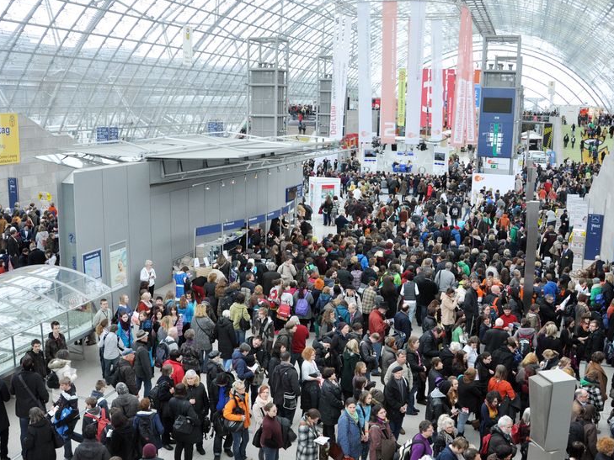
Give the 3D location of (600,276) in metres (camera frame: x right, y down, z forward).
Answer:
(6.76, 1.07, 15.68)

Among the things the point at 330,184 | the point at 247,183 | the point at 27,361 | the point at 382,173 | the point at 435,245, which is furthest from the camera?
the point at 382,173

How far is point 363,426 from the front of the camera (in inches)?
323

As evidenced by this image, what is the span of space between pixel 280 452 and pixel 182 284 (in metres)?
6.93

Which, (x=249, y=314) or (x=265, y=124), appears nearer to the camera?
(x=249, y=314)

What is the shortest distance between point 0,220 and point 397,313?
528 inches

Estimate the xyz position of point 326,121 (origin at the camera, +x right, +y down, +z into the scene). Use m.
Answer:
(1.39, -7.76, 48.88)

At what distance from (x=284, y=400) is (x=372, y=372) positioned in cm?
324

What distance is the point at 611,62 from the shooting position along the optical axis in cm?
6790

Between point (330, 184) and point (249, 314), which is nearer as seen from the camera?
point (249, 314)

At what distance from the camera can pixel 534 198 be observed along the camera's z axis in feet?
96.6

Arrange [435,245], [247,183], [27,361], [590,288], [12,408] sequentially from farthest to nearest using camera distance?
[247,183], [435,245], [590,288], [12,408], [27,361]

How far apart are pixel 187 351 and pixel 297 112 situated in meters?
51.1

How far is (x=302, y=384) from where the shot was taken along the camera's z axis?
29.5 feet

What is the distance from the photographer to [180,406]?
26.6 ft

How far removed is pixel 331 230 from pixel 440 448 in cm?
1971

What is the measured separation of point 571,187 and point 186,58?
1839cm

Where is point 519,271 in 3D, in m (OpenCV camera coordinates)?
(4.66, 0.91, 14.98)

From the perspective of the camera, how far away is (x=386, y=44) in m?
25.4

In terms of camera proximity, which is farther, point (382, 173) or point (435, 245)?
point (382, 173)

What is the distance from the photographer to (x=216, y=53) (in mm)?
47827

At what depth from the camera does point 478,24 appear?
5149 cm

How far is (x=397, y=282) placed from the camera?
14366mm
